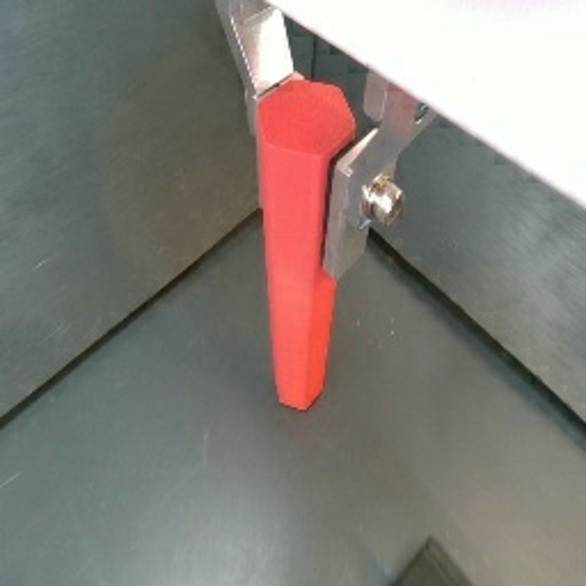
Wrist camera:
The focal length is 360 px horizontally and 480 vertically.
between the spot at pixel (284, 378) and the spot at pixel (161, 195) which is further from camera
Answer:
spot at pixel (161, 195)
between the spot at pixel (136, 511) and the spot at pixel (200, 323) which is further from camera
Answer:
spot at pixel (200, 323)
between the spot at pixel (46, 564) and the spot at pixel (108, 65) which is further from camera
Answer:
spot at pixel (108, 65)
